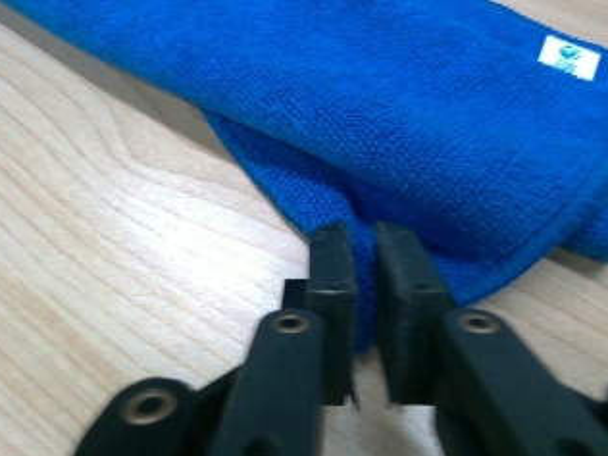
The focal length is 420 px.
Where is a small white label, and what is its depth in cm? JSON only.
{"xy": [568, 56], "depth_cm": 15.6}
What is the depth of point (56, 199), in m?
0.127
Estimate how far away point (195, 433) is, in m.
0.055
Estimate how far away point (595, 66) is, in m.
0.154
